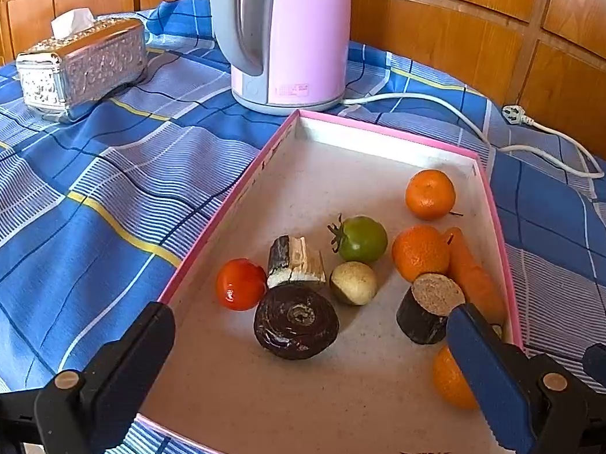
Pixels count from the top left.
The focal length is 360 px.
Going by the picture, should the carrot be shifted right or left to make it less off-centre?

left

If someone subtracted the length of the silver tissue box at (x=67, y=73) from the length of the red tomato at (x=240, y=279) and got a positive number, did they make an error?

yes

To keep the carrot in the shot while discarding one half, right or left, which half goes?

left

